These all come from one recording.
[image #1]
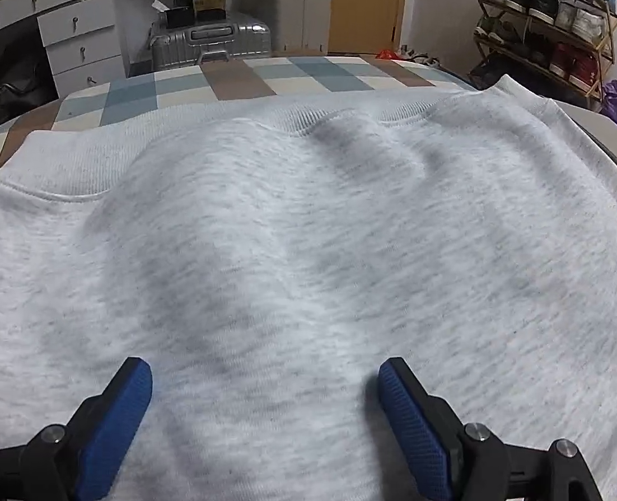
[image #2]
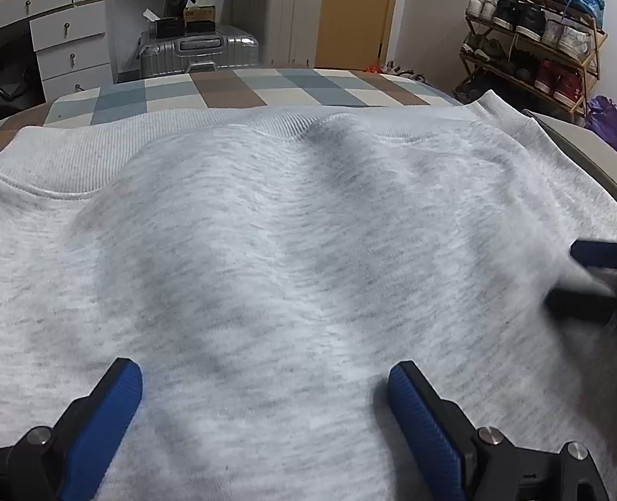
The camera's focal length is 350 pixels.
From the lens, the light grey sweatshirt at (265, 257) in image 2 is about 118mm away.
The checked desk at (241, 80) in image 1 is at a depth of 345mm.
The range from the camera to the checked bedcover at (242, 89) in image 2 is 379mm.
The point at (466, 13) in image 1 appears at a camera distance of 1476mm.
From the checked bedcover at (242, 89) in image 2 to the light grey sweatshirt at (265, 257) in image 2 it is 333mm.
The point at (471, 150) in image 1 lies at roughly 168mm from the camera.
